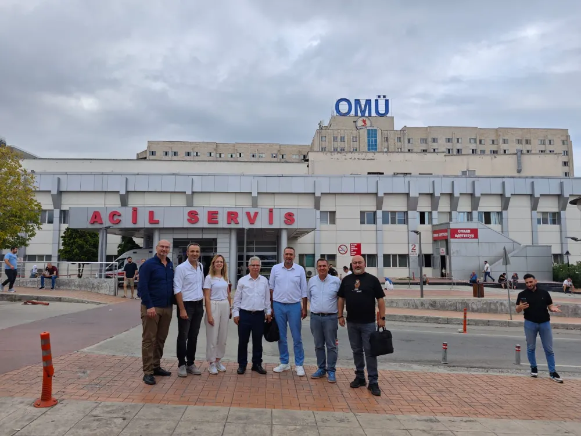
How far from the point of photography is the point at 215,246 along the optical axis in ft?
94.2

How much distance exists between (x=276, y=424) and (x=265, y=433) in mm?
270

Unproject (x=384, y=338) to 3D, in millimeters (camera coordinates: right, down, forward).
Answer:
(1306, 1659, 5703)

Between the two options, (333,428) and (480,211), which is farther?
(480,211)

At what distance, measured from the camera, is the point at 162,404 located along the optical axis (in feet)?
16.4

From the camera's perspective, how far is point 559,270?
33219 mm

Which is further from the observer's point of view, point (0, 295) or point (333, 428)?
point (0, 295)

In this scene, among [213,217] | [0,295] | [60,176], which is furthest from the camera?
[60,176]

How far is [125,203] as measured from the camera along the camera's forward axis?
36.8 metres

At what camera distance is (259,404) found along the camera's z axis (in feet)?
17.0

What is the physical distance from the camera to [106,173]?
37188 millimetres

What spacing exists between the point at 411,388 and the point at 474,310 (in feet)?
40.8

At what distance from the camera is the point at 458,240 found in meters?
36.3

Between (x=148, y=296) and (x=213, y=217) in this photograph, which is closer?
(x=148, y=296)

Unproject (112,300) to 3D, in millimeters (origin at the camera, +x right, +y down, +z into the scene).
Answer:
(-7151, 3325, 16562)

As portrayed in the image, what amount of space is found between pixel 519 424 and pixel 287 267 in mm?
3688

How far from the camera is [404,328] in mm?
13062

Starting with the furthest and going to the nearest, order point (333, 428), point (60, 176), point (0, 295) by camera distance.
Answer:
point (60, 176) → point (0, 295) → point (333, 428)

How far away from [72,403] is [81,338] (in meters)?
4.48

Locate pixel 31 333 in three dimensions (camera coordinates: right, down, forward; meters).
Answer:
(-5.74, 2.57, 9.14)

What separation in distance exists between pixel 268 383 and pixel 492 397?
3.24 meters

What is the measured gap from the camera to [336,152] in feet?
163

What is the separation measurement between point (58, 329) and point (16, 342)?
5.53 ft
